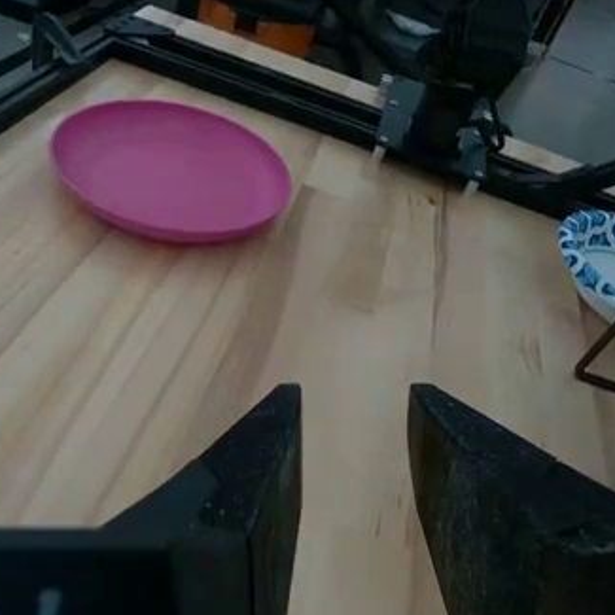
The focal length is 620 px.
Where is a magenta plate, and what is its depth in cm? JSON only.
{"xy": [167, 169], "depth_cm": 53.3}
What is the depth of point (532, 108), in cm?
346.8
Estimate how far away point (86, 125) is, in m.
0.52
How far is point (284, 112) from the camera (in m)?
0.67
